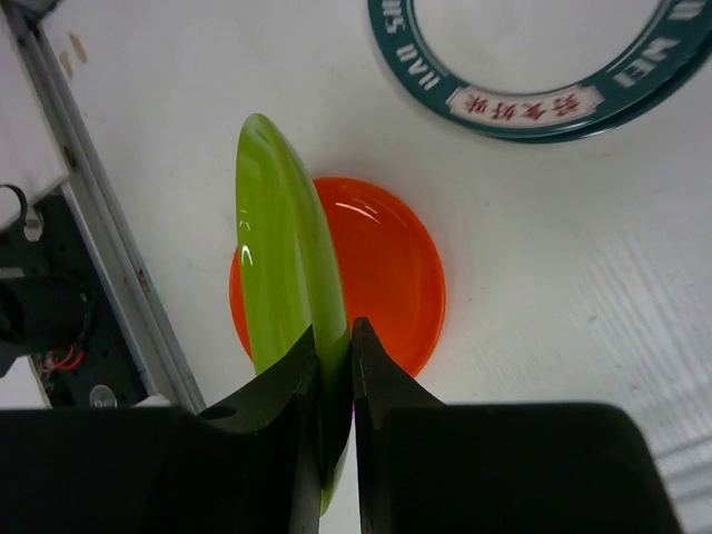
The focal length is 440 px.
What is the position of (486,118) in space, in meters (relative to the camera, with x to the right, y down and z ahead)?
(0.070, -0.082, 0.238)

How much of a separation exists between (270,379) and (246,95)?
27.8 cm

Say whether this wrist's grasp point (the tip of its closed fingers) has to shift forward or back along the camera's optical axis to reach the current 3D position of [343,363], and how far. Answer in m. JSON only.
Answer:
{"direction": "back", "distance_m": 0.040}

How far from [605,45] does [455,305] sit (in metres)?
0.16

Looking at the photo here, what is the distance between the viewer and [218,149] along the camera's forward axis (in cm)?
32.7

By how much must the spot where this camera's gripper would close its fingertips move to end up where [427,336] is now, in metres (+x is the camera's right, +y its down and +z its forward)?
(0.047, 0.021, 0.118)

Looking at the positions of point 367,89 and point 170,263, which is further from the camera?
point 170,263

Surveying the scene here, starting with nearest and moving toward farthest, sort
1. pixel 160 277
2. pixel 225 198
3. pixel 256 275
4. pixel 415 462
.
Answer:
pixel 415 462 < pixel 256 275 < pixel 225 198 < pixel 160 277

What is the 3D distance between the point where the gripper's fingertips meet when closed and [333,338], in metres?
0.03

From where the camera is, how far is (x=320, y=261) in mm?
122

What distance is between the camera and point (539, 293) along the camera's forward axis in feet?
0.85

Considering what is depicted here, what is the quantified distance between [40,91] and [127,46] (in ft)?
0.34

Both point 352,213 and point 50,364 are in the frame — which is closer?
point 352,213

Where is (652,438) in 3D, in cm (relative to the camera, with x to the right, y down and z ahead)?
(16.4, 9.4, 24.2)

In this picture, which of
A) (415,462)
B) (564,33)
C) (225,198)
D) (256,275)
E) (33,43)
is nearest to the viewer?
(415,462)

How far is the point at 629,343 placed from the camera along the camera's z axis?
0.24 meters

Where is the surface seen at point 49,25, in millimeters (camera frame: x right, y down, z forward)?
(-270, -214, 380)

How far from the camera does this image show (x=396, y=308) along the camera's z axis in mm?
279

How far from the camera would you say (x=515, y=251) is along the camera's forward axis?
0.26 m

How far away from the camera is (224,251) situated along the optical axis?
33.0 cm

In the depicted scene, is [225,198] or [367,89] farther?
[225,198]

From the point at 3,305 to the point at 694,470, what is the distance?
439mm

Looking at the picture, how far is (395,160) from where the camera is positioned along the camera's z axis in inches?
11.15

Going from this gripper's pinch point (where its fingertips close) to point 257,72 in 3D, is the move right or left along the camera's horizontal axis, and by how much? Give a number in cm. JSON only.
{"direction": "left", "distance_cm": 6.7}

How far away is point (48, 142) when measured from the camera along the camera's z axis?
0.38m

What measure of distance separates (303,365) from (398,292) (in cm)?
18.2
